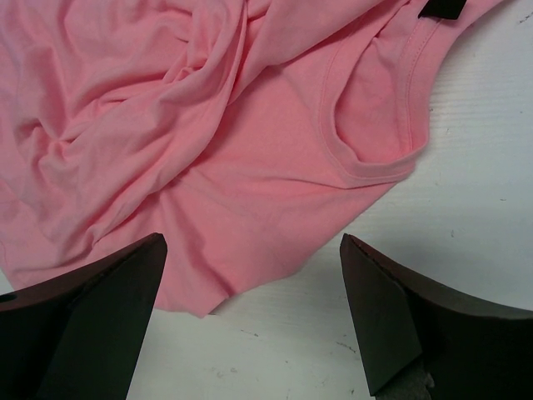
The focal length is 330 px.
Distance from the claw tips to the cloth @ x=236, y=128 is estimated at 13cm.
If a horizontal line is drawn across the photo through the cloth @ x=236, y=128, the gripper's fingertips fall below it.
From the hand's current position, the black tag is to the right.
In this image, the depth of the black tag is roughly 17cm.
